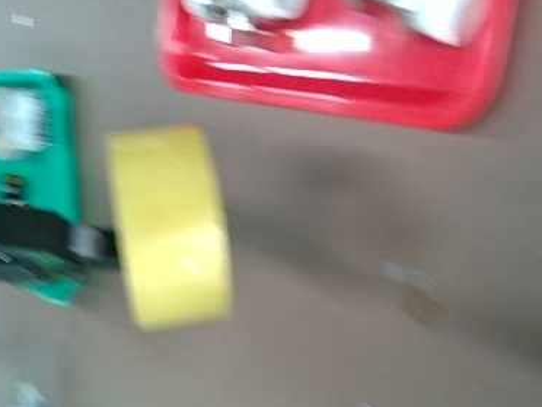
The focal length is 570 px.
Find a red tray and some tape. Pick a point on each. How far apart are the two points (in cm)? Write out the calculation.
Red tray: pixel (370, 69), depth: about 41.9 cm
Tape: pixel (172, 235), depth: about 30.5 cm
Gap across the image: about 18.4 cm
Depth gap = 41.9 - 30.5 = 11.4 cm
Straight-line distance = sqrt(gap across the image^2 + depth gap^2) = sqrt(18.4^2 + 11.4^2) = 21.6 cm
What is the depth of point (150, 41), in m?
0.613
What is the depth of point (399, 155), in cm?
41.8
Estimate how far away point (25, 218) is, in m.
0.360
